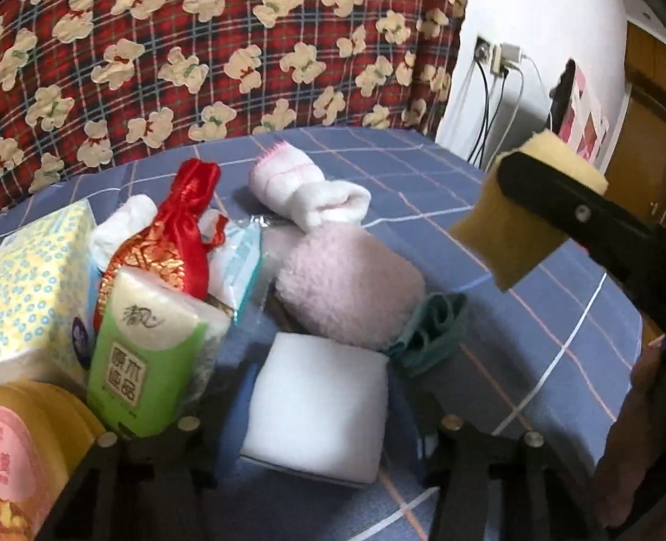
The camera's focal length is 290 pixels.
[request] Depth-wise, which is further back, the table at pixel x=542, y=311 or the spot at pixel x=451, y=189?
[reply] spot at pixel x=451, y=189
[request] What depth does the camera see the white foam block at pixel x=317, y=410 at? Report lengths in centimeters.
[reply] 9.7
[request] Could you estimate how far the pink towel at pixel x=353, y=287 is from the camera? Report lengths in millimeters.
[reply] 135
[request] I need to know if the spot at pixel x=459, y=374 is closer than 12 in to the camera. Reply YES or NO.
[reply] YES
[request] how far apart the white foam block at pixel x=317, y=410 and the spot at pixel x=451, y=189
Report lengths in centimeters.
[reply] 33.7
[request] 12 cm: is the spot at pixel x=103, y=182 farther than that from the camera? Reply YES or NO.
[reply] YES
